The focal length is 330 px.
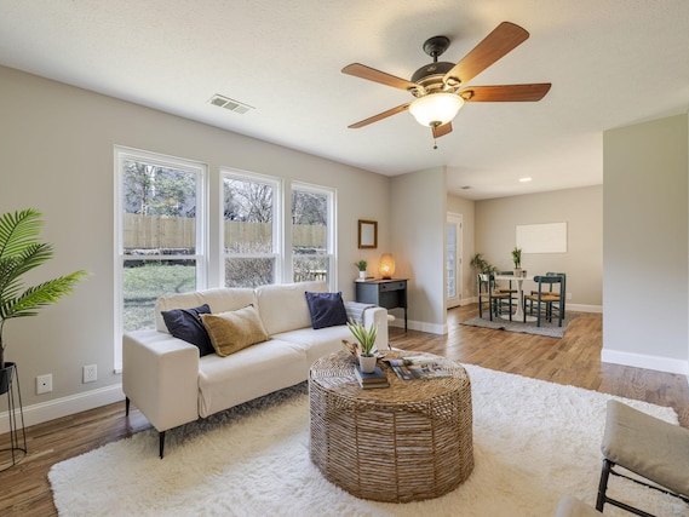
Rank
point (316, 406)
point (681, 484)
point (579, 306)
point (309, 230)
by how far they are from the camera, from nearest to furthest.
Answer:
1. point (681, 484)
2. point (316, 406)
3. point (309, 230)
4. point (579, 306)

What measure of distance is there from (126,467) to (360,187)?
4.31 m

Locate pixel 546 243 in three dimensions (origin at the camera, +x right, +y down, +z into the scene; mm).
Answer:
(4371, -313, 7237)

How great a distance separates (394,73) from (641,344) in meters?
3.76

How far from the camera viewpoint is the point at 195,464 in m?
1.92

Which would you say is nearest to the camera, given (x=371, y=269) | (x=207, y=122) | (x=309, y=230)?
(x=207, y=122)

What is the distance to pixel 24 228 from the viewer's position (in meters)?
2.05

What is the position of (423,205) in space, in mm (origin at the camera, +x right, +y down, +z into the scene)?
(1244, -844, 5269)

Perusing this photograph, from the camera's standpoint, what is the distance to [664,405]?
2.70 metres

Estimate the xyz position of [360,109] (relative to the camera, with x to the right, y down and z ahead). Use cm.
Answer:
(14, -136, 302)

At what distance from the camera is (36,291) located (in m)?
2.01

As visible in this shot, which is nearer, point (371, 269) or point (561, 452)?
point (561, 452)

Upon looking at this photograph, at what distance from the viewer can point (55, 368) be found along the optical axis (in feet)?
8.15

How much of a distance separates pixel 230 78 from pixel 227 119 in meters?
0.80

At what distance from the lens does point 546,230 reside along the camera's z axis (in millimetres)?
7217

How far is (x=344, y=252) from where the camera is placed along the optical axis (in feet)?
16.2

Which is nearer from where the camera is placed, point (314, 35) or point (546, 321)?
point (314, 35)

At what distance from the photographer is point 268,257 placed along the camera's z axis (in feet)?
13.1

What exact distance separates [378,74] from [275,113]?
1571 mm

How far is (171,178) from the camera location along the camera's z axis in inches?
127

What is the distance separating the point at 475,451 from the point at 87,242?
3225mm

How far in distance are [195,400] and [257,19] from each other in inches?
93.1

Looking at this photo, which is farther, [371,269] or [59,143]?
[371,269]
